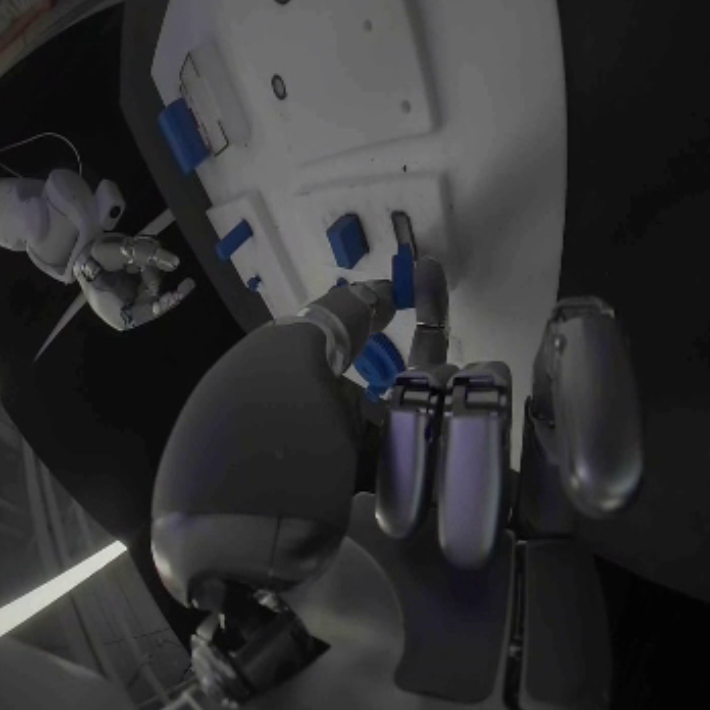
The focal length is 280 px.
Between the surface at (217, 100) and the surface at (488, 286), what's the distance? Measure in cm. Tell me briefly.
Going straight from the surface at (217, 100) to the surface at (488, 286) covers 20.9 centimeters.
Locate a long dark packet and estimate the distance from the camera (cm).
I'd need a view that shows the long dark packet, and this one doesn't.
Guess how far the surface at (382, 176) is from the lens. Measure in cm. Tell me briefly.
The camera sees the surface at (382, 176) at a depth of 12.9 centimeters.
